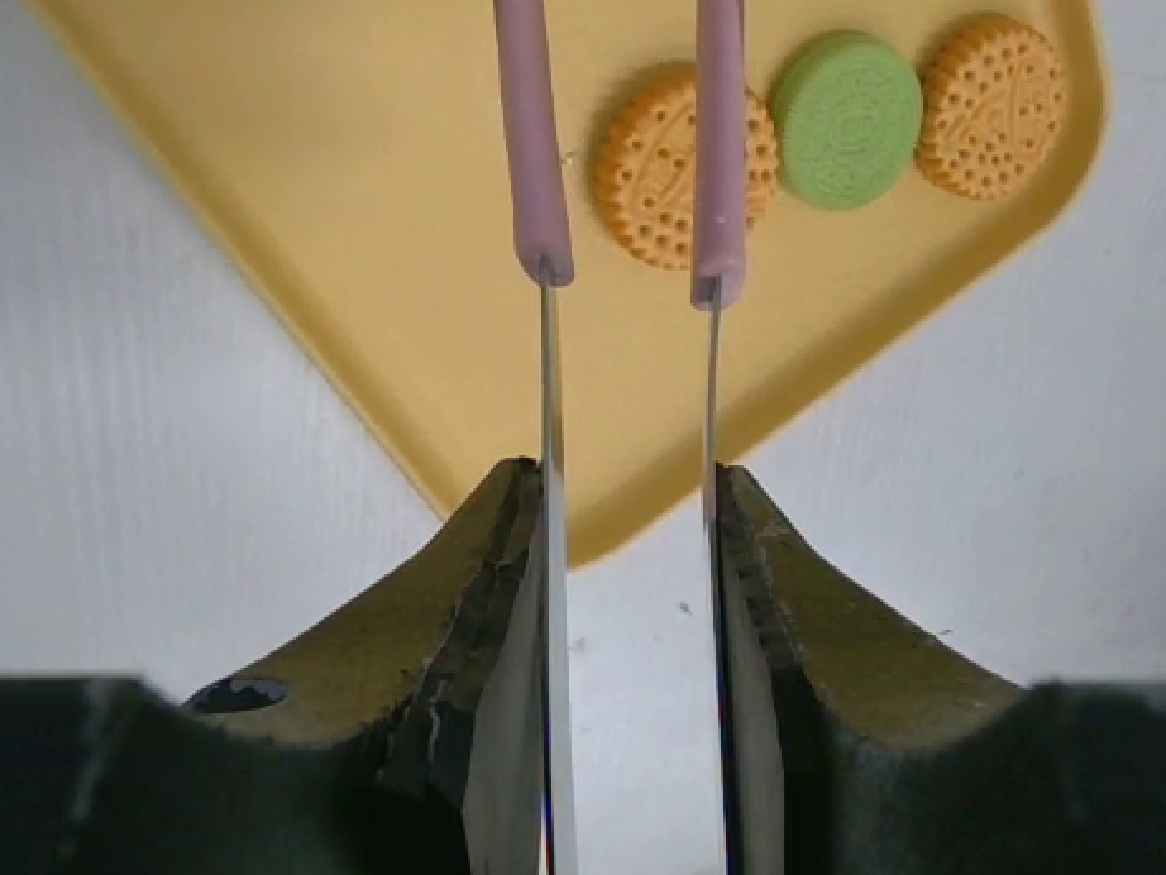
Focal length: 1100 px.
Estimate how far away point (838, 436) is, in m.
0.344
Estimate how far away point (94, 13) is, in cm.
20.8
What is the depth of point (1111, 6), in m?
0.323
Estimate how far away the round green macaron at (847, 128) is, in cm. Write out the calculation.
Physical size ≈ 4.6 cm
Opposite edges: (847, 34), (847, 208)
Apparent size = 208 − 34 = 174 px
Distance = focal length × physical size / apparent size = 1100 × 4.6 / 174 = 29.1 cm
